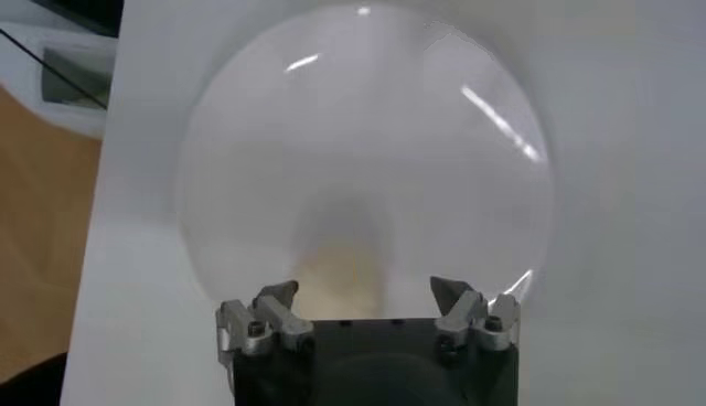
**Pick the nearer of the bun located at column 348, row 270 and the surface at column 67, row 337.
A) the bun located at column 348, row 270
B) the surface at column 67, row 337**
A) the bun located at column 348, row 270

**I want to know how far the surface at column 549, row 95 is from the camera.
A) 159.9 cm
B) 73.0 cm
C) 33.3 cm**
C) 33.3 cm

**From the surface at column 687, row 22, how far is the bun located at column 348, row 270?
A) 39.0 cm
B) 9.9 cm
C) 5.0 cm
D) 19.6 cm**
A) 39.0 cm

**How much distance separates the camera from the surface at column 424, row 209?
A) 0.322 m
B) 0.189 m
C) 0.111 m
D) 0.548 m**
A) 0.322 m

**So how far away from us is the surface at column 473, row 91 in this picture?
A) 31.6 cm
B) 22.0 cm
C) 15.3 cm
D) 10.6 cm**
A) 31.6 cm

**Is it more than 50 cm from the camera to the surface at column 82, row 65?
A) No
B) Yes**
B) Yes

